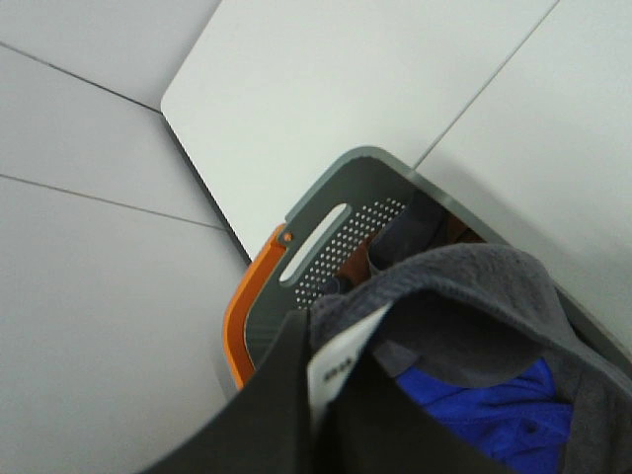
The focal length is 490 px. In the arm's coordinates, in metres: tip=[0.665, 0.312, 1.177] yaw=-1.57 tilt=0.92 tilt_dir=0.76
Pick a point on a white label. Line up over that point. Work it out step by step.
White label: pixel (347, 357)
Going straight down, the gripper lands at: (630, 345)
Error right in the image ≈ 0.024 m, ignoring height (the point only appears left of the landing spot because of the viewpoint)
Error up in the image ≈ -0.002 m
Image right, in the arm's axes = (cos(yaw), sin(yaw)) = (cos(-1.57), sin(-1.57)) = (0.001, -1.000)
Image up, in the arm's axes = (-sin(yaw), cos(yaw)) = (1.000, 0.001)
Move = error right × image right + error up × image up = 0.024 × (0.001, -1.000) + (-0.002) × (1.000, 0.001) = (-0.002, -0.024) m
Goal = tip + move = (0.665, 0.312) + (-0.002, -0.024) = (0.663, 0.288) m
Length of the move = √((-0.002)² + (-0.024)²) = 0.024 m
Lined up before moving (within 0.02 m)? 0.024 ≥ 0.02, so no
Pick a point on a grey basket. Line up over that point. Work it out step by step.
Grey basket: pixel (341, 187)
Going straight down, the gripper lands at: (630, 345)
Error right in the image ≈ -0.190 m
Error up in the image ≈ 0.143 m
Image right, in the arm's axes = (cos(yaw), sin(yaw)) = (cos(-1.57), sin(-1.57)) = (0.001, -1.000)
Image up, in the arm's axes = (-sin(yaw), cos(yaw)) = (1.000, 0.001)
Move = error right × image right + error up × image up = -0.190 × (0.001, -1.000) + 0.143 × (1.000, 0.001) = (0.143, 0.190) m
Goal = tip + move = (0.665, 0.312) + (0.143, 0.190) = (0.808, 0.502) m
Length of the move = √(0.143² + 0.190²) = 0.238 m
Lined up before moving (within 0.02 m)? 0.238 ≥ 0.02, so no
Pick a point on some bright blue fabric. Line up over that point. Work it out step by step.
Bright blue fabric: pixel (493, 414)
Going straight down, the gripper lands at: (630, 345)
Error right in the image ≈ -0.098 m
Error up in the image ≈ -0.059 m
Image right, in the arm's axes = (cos(yaw), sin(yaw)) = (cos(-1.57), sin(-1.57)) = (0.001, -1.000)
Image up, in the arm's axes = (-sin(yaw), cos(yaw)) = (1.000, 0.001)
Move = error right × image right + error up × image up = -0.098 × (0.001, -1.000) + (-0.059) × (1.000, 0.001) = (-0.059, 0.098) m
Goal = tip + move = (0.665, 0.312) + (-0.059, 0.098) = (0.606, 0.410) m
Length of the move = √((-0.059)² + 0.098²) = 0.114 m
Lined up before moving (within 0.02 m)? 0.114 ≥ 0.02, so no
